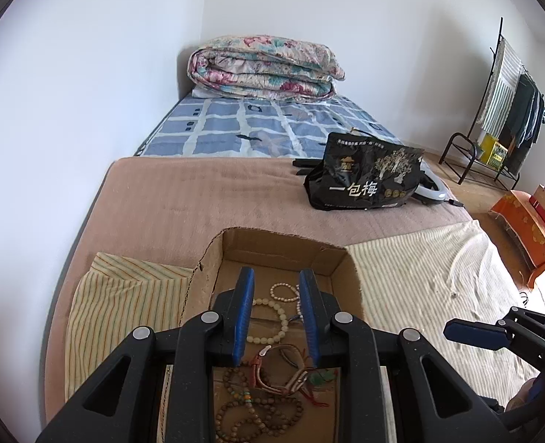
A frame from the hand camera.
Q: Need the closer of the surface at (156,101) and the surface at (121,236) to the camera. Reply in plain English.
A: Looking at the surface at (156,101) and the surface at (121,236), the camera sits closer to the surface at (121,236).
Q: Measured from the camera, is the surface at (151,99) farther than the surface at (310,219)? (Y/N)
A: Y
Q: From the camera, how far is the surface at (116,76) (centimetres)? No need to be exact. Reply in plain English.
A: From the lens, the surface at (116,76) is about 34 cm away.
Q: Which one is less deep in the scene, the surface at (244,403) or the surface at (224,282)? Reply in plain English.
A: Of the surface at (244,403) and the surface at (224,282), the lower depth value goes to the surface at (244,403).
